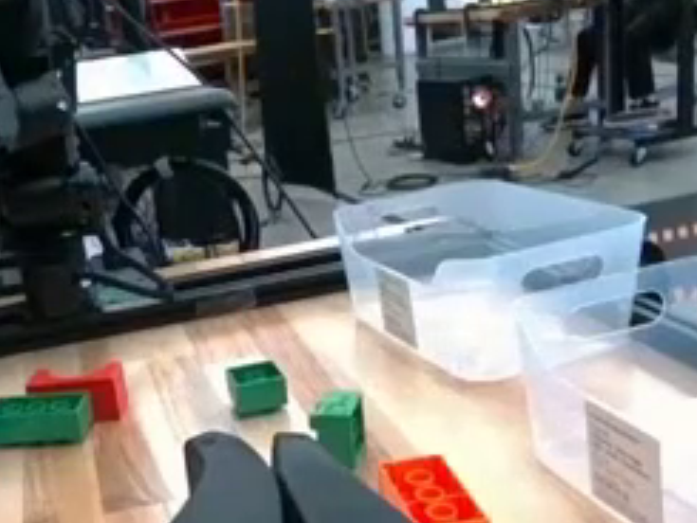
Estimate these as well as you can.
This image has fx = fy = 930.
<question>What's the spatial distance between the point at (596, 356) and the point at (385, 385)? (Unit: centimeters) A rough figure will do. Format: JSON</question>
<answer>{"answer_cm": 13}</answer>
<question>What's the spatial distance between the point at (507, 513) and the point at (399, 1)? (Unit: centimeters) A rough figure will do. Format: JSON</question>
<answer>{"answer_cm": 492}</answer>
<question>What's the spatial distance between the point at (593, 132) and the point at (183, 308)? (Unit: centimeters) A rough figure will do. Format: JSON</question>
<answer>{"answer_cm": 443}</answer>
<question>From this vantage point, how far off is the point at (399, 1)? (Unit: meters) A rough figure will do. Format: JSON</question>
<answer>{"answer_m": 5.14}</answer>
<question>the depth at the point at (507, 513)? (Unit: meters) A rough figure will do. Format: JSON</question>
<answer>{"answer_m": 0.45}</answer>
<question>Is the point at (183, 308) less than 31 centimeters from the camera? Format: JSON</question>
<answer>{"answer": false}</answer>
